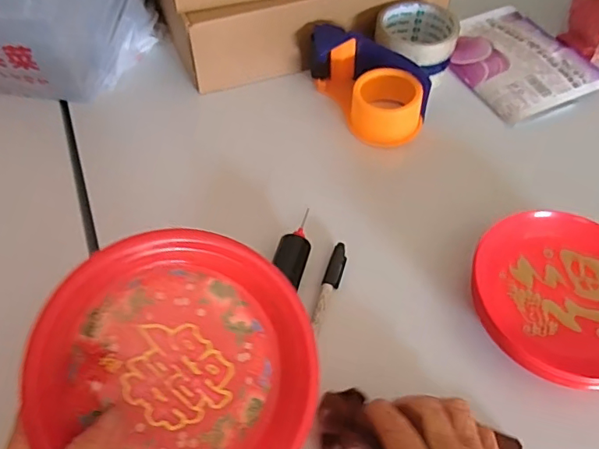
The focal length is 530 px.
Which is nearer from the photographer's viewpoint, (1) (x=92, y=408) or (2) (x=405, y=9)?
(1) (x=92, y=408)

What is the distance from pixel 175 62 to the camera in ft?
2.12

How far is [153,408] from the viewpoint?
0.30 m

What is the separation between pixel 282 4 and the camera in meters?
0.58

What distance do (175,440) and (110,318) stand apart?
0.08 metres

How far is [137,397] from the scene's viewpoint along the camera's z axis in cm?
29.9

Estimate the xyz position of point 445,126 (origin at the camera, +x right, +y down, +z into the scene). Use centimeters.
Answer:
(15.7, -10.4, 57.9)

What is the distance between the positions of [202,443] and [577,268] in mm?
336

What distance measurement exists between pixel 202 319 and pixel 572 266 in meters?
0.32

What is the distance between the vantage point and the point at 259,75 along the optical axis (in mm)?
609

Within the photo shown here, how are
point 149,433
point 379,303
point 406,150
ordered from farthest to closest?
point 406,150 > point 379,303 > point 149,433

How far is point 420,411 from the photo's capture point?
33.5 cm

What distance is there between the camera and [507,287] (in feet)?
1.41

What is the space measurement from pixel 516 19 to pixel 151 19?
0.45 metres

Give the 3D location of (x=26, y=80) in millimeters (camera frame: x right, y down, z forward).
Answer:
(-287, -150, 559)

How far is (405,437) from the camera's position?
316mm

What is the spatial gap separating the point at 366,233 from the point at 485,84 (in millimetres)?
245

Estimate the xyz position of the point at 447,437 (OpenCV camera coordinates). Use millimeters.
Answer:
(91, 133, 321)

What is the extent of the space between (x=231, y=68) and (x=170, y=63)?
9.7 cm

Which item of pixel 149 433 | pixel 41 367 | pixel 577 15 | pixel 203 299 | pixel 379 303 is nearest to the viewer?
pixel 41 367

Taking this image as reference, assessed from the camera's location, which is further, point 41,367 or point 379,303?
point 379,303

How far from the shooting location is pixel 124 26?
1.973ft

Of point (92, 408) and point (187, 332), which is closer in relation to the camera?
point (92, 408)
